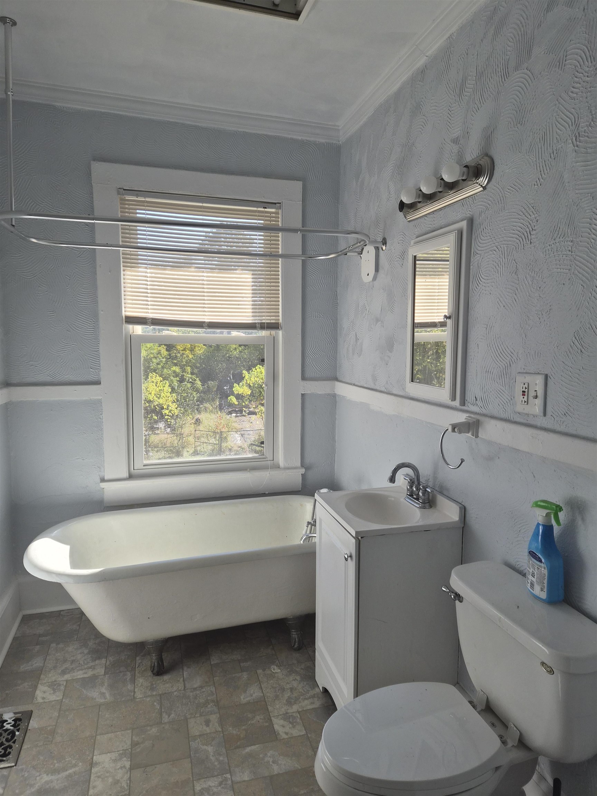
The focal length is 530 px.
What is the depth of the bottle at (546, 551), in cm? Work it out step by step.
Edges: (544, 499), (544, 602)
Actual size ~ 28.8 cm
Size in the image = 602 - 499 = 103 px
Depth = focal length * actual size / size in the image = 530 * 28.8 / 103 = 148.2 cm
